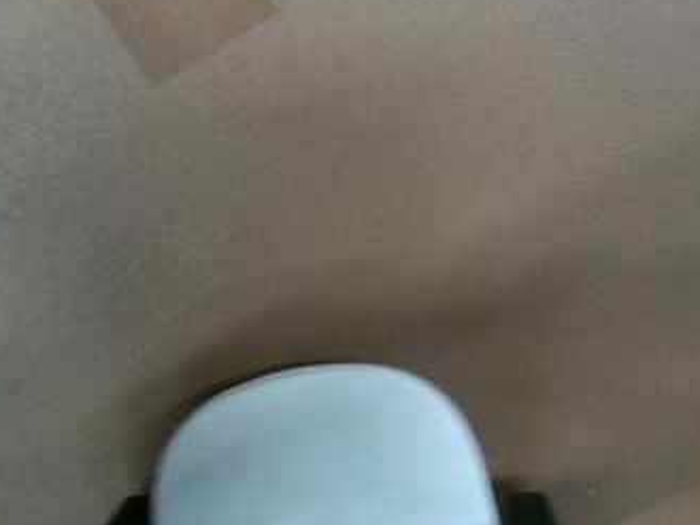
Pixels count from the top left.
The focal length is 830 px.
> Say which is more distant from the camera: the spot at pixel (273, 37) or the spot at pixel (124, 415).
(a) the spot at pixel (124, 415)
(b) the spot at pixel (273, 37)
(a)
> Tell me if the spot at pixel (609, 281) is beyond 10 cm from the camera.
(a) No
(b) Yes
(b)
> Depth estimate for the spot at pixel (577, 366), please.
(a) 21.1 cm
(b) 15.1 cm
(b)
> What's the z-distance of the spot at pixel (264, 202) from the camera?
(a) 14.0 cm
(b) 23.7 cm
(c) 68.4 cm
(d) 40.3 cm
(a)
